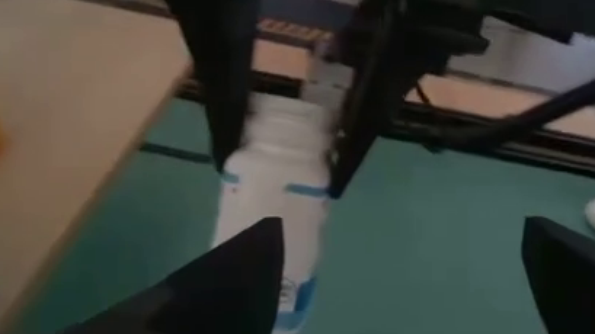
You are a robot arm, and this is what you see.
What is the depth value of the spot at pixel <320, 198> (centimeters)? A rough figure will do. 17
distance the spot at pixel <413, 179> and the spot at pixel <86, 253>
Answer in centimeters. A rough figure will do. 32
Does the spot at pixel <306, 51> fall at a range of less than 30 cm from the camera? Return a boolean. false
